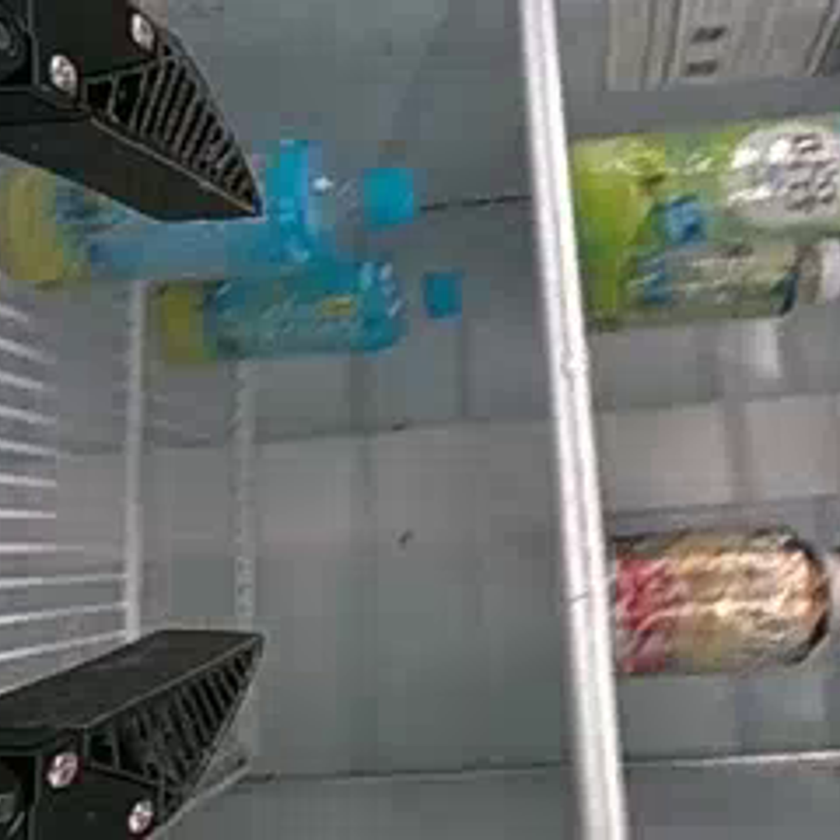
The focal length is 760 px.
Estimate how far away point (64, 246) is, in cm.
36.8
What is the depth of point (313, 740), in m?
0.61
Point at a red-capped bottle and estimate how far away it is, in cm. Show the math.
Location: (722, 603)
Opposite edges: (750, 529), (756, 669)
Apparent span = sqrt((756 - 750)^2 + (669 - 529)^2) = 140 px
True span ≈ 6.1 cm
Depth = focal length * true span / apparent span = 760 * 6.1 / 140 = 33.1 cm
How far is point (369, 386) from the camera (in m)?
0.68
